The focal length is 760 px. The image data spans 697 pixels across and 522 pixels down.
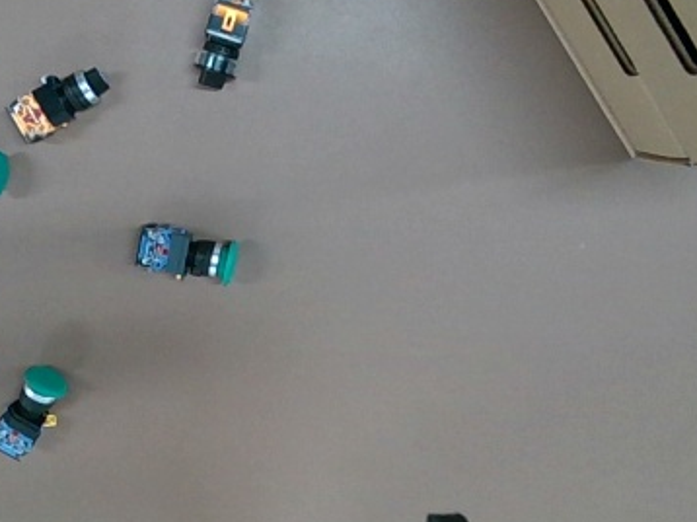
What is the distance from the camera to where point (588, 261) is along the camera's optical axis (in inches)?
26.07

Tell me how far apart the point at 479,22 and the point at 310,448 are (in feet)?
1.265

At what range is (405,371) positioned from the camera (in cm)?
66.5

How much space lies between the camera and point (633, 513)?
0.719 m

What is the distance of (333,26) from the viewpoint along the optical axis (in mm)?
596

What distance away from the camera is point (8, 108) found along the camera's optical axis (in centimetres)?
57.8

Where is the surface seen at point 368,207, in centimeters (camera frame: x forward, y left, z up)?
(63.0, -1.5, 4.4)

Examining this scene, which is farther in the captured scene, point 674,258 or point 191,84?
point 674,258

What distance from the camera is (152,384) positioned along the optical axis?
642mm

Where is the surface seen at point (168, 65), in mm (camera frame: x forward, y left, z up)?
(586, 144, 156)

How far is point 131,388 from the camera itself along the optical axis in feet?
2.102

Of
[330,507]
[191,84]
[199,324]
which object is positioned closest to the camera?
[191,84]

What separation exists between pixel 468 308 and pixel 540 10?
24.7 centimetres

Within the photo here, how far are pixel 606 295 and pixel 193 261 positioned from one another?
35.1cm

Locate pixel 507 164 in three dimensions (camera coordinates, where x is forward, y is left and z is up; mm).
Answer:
(636, -128, 79)

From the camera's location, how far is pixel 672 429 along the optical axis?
705 millimetres

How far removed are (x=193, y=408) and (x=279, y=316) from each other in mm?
112

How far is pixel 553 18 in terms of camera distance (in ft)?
1.990

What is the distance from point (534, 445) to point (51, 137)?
0.494 metres

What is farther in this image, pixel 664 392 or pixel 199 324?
pixel 664 392

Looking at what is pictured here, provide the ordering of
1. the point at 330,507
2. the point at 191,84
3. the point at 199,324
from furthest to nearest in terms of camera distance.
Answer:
1. the point at 330,507
2. the point at 199,324
3. the point at 191,84

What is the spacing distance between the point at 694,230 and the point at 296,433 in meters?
0.377

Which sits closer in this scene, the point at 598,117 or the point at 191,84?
the point at 191,84
